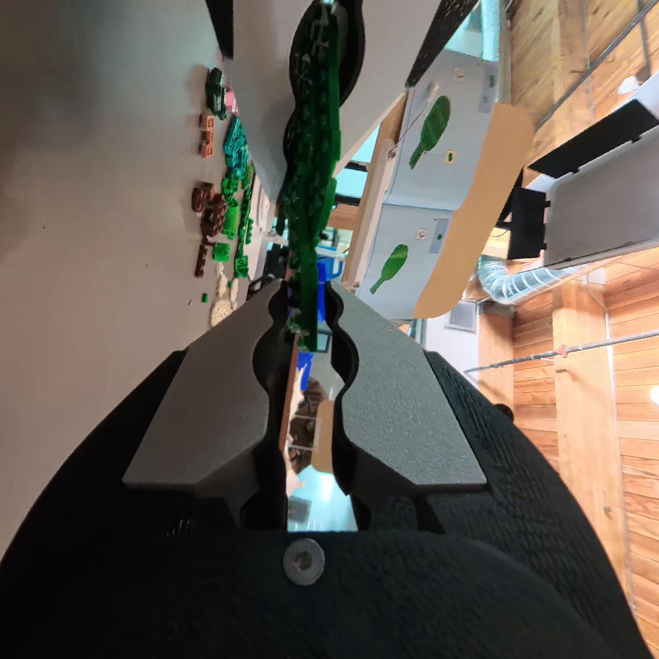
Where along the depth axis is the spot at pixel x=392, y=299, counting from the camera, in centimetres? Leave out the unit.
60.8
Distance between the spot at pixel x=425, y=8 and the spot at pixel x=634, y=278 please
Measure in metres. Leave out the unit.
3.757
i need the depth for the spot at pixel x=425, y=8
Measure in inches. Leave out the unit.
4.2
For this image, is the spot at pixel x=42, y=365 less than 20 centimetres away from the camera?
yep
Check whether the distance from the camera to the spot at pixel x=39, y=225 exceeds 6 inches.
nope
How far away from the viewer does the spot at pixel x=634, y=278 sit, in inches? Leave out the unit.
117.9
